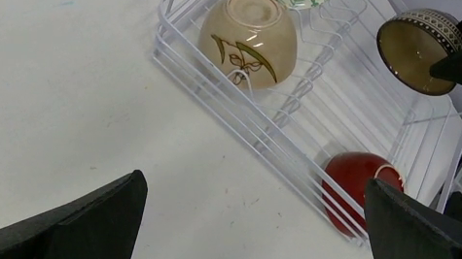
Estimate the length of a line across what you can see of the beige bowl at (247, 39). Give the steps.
Physical size ≈ 10.7 cm
Opposite edges: (217, 4), (288, 75)
Size in the image = sqrt((288 - 217)^2 + (75 - 4)^2) = 100 px
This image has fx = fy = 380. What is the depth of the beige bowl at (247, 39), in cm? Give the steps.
Depth = focal length * physical size / size in the image = 380 * 10.7 / 100 = 40.7 cm
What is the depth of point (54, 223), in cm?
9.3
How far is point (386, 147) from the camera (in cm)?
61.8
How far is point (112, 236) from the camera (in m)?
0.119
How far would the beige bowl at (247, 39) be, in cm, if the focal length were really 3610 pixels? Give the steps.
Depth = focal length * physical size / size in the image = 3610 * 10.7 / 100 = 386.3 cm
